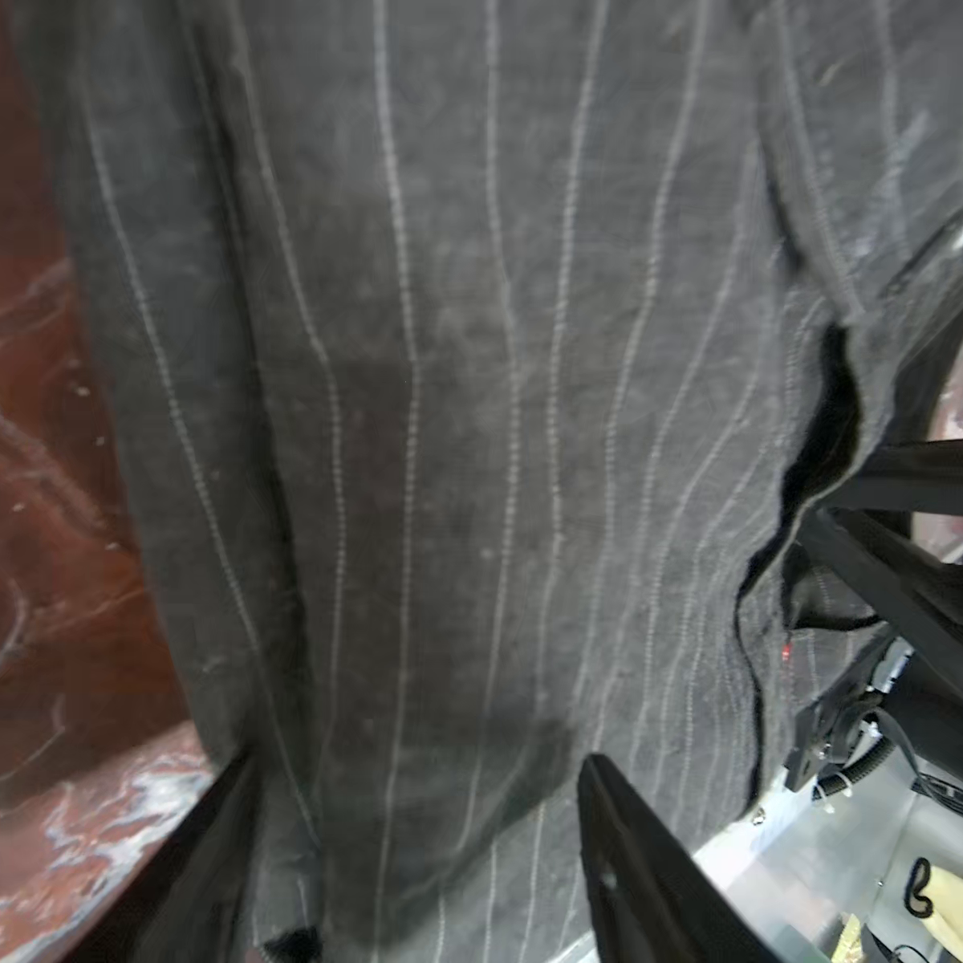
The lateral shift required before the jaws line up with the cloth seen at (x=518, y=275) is 0.5 inches right.
